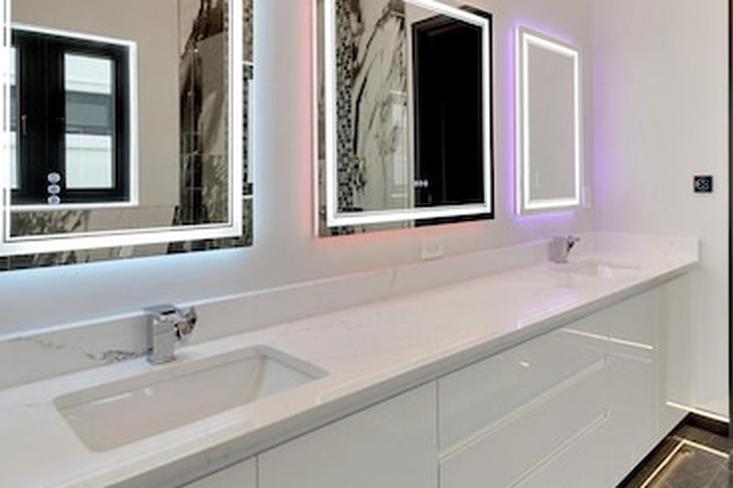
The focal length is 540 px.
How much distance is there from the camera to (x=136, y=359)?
4.73 feet

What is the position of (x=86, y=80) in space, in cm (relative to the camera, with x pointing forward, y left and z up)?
(139, 65, 40)

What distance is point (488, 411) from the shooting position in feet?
4.96

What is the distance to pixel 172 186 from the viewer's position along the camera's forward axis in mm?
1534

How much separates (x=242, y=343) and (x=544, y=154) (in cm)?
178

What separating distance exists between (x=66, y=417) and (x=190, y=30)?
968mm

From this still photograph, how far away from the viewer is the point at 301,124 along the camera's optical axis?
1.74 meters

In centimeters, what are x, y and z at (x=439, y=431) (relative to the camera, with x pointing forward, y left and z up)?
(138, -19, -46)

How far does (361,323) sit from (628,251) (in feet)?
6.10

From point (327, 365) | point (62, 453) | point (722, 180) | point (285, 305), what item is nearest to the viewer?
point (62, 453)

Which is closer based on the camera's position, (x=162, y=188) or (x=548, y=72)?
(x=162, y=188)

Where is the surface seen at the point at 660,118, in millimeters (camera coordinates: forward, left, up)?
(2610, -1556, 660)

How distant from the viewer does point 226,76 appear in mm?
1573

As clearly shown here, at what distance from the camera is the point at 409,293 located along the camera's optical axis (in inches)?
80.6

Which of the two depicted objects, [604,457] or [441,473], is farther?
[604,457]

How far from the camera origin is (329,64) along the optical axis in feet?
5.79

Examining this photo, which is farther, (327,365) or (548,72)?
(548,72)

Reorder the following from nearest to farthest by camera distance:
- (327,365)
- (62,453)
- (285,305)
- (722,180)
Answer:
(62,453) < (327,365) < (285,305) < (722,180)

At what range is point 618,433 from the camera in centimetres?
208

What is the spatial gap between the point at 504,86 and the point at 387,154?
2.69ft

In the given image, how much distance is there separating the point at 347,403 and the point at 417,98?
1.29m

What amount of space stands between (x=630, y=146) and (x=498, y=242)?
1.02 metres

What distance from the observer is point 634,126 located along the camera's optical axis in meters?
2.72
